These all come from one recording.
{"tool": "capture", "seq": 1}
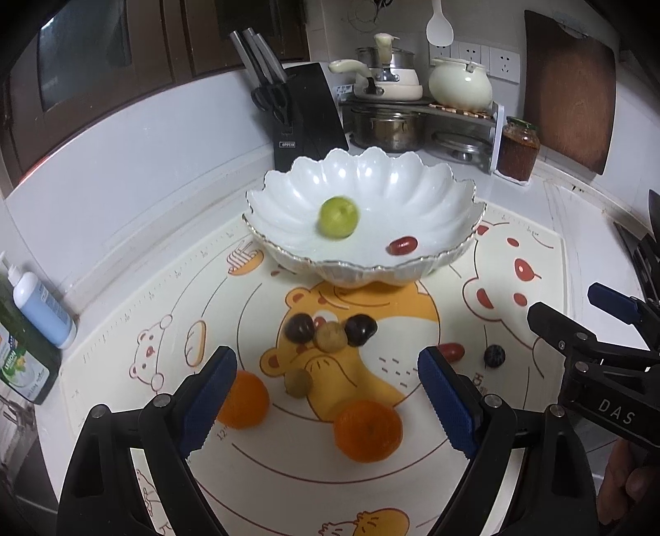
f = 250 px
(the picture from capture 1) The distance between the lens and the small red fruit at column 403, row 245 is two hundred sixty-seven millimetres.
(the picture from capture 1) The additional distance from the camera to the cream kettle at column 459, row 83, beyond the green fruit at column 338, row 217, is eighty millimetres.
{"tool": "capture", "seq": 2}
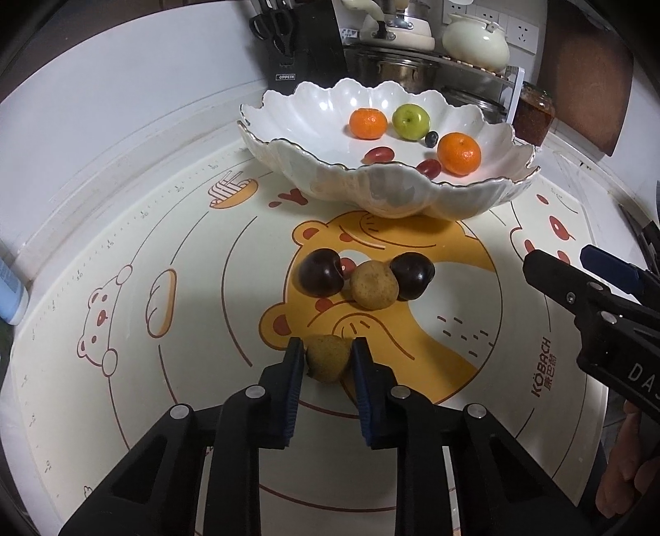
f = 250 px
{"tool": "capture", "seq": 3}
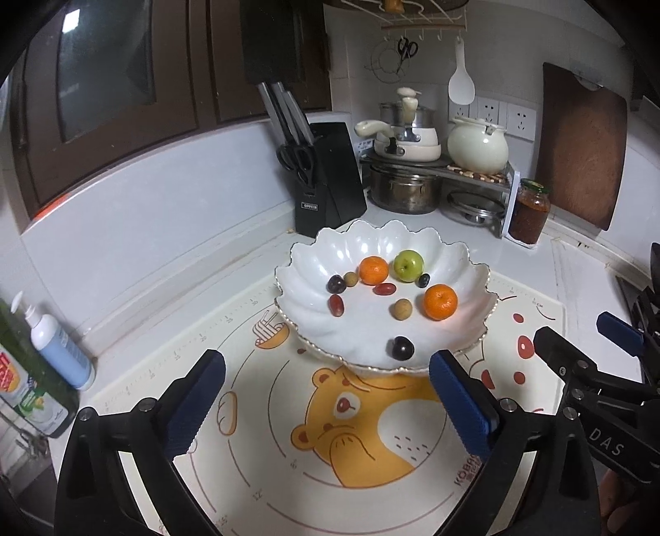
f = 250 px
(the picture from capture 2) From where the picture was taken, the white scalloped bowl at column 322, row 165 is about one hundred twenty-eight millimetres away.
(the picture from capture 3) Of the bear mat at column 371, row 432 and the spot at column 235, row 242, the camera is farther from the spot at column 235, row 242.
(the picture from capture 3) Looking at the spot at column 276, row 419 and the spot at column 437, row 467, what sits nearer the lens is the spot at column 437, row 467.
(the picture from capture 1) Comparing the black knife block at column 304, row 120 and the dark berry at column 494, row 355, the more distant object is the black knife block.
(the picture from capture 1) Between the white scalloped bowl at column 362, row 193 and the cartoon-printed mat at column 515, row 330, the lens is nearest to the cartoon-printed mat.
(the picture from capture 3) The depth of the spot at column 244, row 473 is one hundred eighty-six millimetres.
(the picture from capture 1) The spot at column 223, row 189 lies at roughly four hundred forty-seven millimetres from the camera.
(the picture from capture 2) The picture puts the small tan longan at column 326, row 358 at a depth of one hundred nine millimetres.
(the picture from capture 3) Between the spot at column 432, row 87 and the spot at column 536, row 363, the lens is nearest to the spot at column 536, row 363.
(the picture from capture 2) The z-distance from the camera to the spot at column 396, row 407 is seventy-two millimetres.
